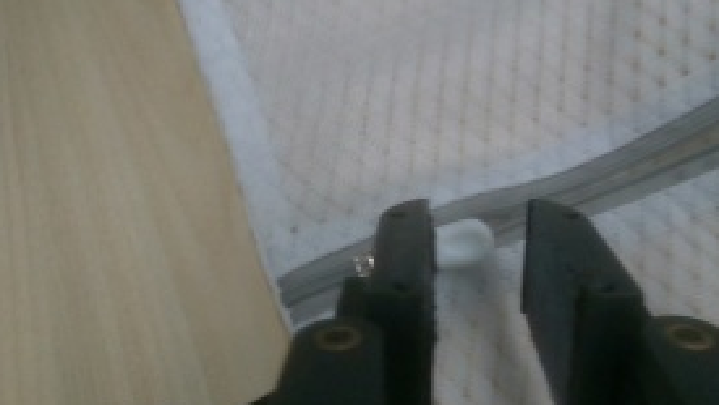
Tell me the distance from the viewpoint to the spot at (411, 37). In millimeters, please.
Roughly 152 mm
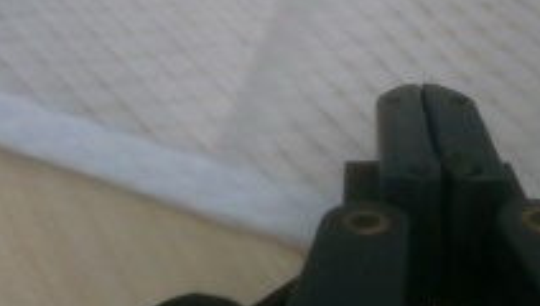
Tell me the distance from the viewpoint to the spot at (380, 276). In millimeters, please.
Roughly 61 mm
